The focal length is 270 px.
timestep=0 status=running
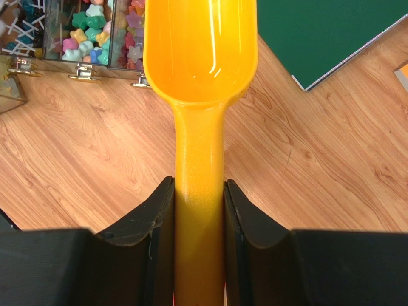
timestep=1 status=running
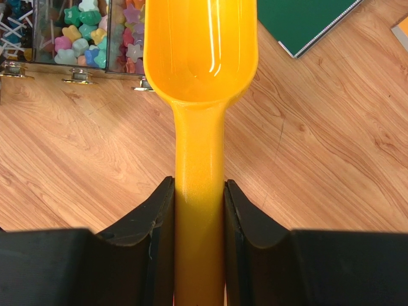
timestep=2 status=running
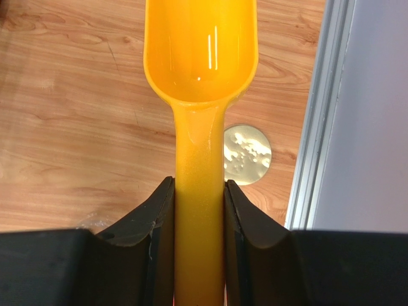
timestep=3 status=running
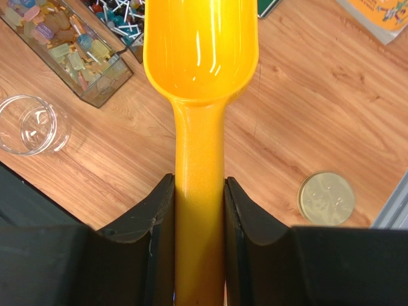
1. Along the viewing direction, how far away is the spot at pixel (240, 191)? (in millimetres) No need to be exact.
Around 118 millimeters
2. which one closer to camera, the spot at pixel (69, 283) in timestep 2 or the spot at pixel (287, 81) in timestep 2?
The spot at pixel (69, 283) in timestep 2
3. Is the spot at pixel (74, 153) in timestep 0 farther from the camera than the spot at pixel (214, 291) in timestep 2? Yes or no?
Yes
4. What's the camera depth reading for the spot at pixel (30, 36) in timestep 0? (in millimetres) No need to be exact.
Around 355 millimeters
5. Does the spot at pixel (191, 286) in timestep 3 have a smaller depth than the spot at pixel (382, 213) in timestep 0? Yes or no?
Yes
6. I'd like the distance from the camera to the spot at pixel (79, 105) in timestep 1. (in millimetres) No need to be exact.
Around 352 millimeters
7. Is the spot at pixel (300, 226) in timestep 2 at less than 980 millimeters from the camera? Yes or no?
Yes
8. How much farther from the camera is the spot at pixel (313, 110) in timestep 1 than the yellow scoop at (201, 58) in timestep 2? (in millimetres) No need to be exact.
196 millimeters
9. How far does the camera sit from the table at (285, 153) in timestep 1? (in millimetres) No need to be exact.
Around 349 millimeters
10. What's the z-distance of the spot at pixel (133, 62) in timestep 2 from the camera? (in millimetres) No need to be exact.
Around 364 millimeters
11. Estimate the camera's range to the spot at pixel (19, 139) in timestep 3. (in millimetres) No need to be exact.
Around 423 millimeters
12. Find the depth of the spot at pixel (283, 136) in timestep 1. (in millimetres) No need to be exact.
Around 347 millimeters
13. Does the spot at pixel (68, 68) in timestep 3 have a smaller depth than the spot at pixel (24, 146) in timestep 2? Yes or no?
No
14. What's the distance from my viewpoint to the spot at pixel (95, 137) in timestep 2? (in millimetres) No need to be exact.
Around 365 millimeters
